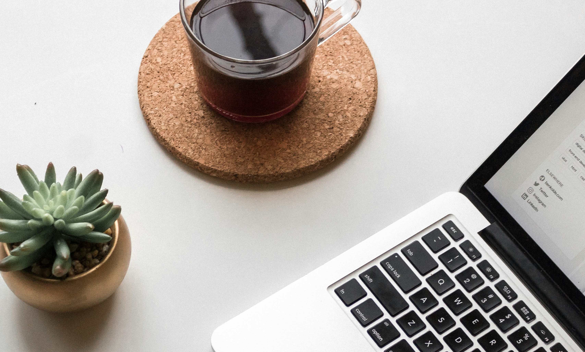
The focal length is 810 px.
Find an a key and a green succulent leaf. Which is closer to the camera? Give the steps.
A key: pixel (384, 290), depth ≈ 58.1 cm
Green succulent leaf: pixel (34, 242), depth ≈ 50.4 cm
Depths: 50.4 < 58.1
Answer: green succulent leaf
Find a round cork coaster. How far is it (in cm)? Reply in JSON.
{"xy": [264, 140], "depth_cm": 65.0}
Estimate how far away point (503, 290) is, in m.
0.58
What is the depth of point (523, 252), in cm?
59.2
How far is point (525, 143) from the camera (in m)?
0.58
